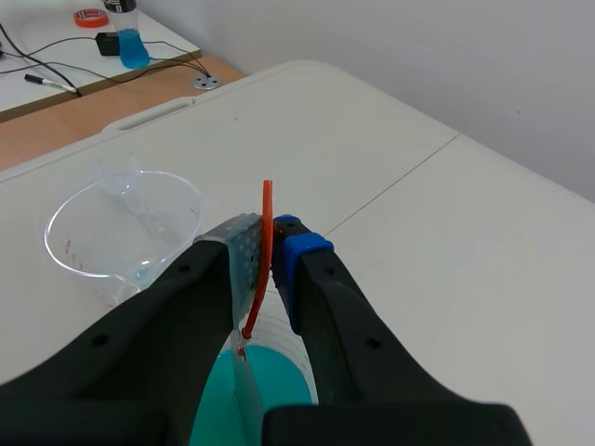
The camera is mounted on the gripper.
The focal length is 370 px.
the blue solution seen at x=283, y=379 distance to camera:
0.236 metres.
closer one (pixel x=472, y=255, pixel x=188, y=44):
Pixel x=472, y=255.
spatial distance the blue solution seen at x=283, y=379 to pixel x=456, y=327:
0.154 metres.
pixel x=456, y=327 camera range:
0.298 metres.
